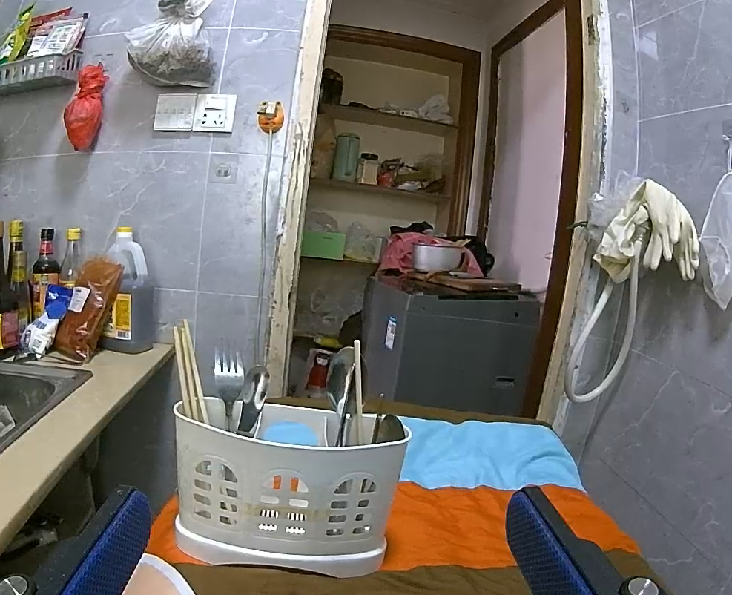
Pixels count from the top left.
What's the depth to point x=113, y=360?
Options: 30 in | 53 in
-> 30 in
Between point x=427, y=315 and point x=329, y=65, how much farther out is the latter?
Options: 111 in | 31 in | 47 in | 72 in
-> 31 in
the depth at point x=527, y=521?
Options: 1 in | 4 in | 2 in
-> 4 in
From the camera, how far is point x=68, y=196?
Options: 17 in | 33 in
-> 33 in
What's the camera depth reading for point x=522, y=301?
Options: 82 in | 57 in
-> 57 in
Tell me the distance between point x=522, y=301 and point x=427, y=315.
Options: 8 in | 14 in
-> 14 in
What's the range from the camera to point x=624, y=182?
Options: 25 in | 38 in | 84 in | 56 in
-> 38 in
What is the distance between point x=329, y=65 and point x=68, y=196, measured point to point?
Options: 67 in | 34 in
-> 67 in
